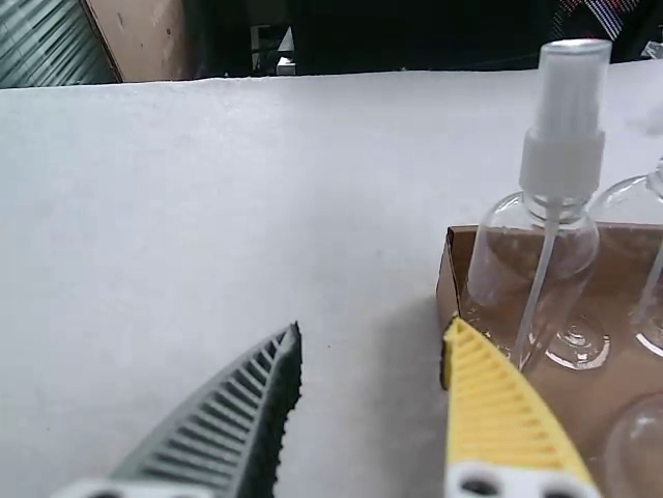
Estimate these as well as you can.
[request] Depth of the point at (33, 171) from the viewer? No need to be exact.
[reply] About 348 millimetres
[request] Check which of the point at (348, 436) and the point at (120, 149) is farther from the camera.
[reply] The point at (120, 149)
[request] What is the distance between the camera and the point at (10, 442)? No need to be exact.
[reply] About 214 millimetres
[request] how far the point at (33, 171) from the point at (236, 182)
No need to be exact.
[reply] About 154 millimetres
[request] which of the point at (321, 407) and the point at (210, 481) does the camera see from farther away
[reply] The point at (321, 407)
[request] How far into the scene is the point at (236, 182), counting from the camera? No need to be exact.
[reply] About 335 millimetres
